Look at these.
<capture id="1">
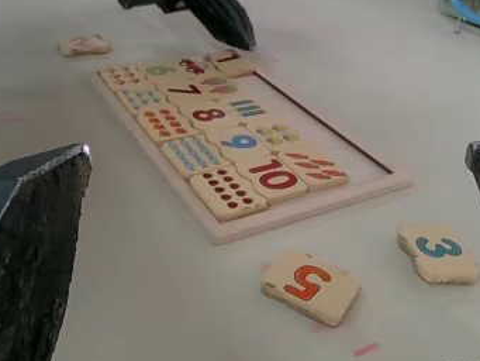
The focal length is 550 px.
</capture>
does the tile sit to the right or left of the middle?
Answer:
Right
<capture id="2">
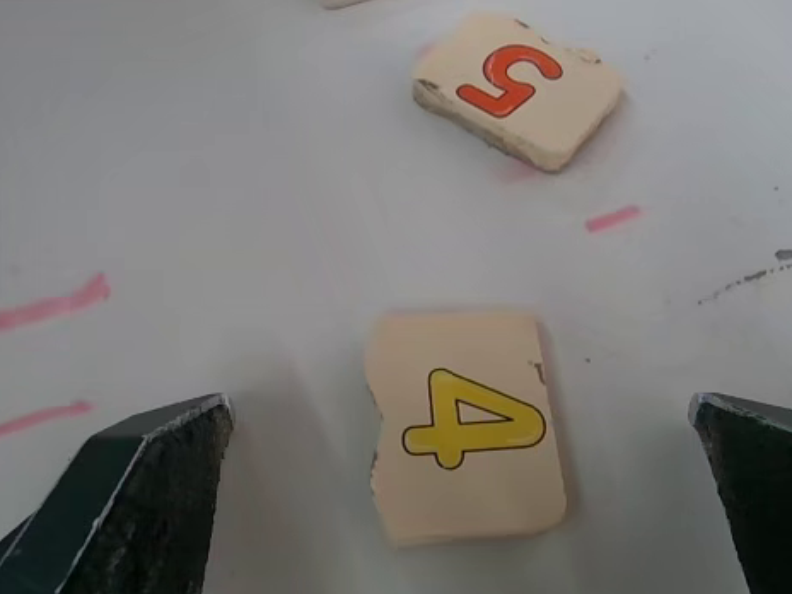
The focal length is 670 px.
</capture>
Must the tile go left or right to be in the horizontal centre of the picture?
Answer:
Left
